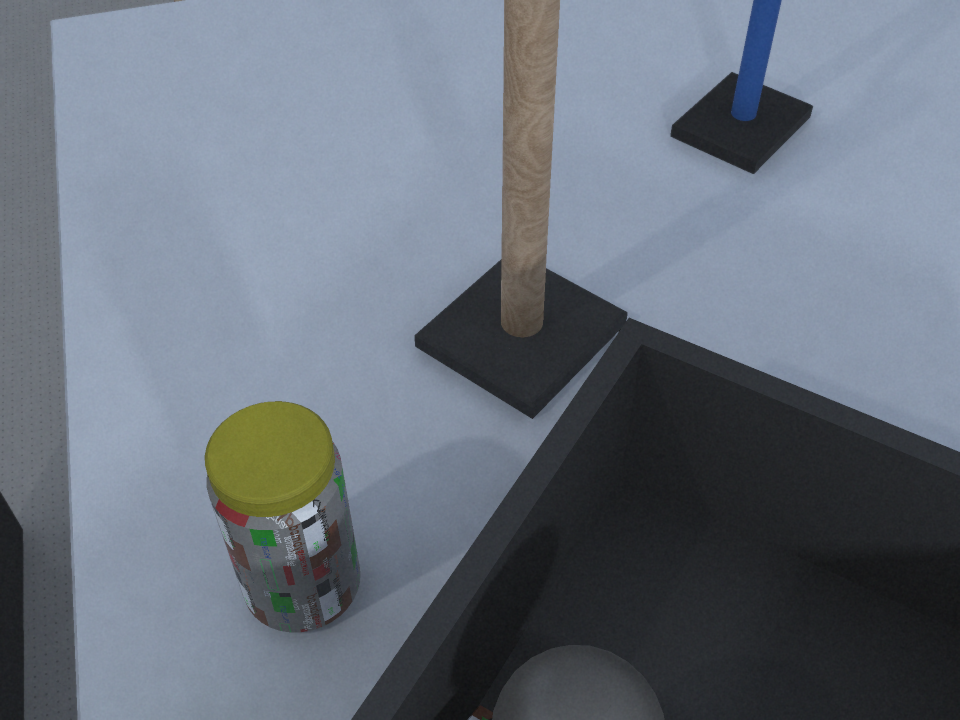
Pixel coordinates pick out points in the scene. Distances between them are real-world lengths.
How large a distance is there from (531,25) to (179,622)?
365 millimetres

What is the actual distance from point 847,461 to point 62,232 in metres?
0.57

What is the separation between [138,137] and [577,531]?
50.2cm

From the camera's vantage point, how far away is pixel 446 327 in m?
0.72

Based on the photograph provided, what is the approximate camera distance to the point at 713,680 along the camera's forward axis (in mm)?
569

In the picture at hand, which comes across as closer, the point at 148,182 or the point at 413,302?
the point at 413,302

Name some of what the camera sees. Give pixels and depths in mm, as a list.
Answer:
- jar (284,514): 510 mm

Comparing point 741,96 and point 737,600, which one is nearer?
point 737,600

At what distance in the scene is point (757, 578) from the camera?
0.61 meters

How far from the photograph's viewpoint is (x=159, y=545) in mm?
628

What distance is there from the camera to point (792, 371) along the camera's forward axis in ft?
2.33

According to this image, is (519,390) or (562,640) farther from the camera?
(519,390)

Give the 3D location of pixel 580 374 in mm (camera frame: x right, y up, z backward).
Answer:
(65, -9, -710)

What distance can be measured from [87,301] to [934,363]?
56.9cm

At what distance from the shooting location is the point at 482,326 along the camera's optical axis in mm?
718

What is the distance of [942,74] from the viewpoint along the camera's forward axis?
0.92 metres

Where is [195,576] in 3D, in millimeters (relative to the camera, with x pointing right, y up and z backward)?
(-159, -121, -615)

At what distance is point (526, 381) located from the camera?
0.69 meters
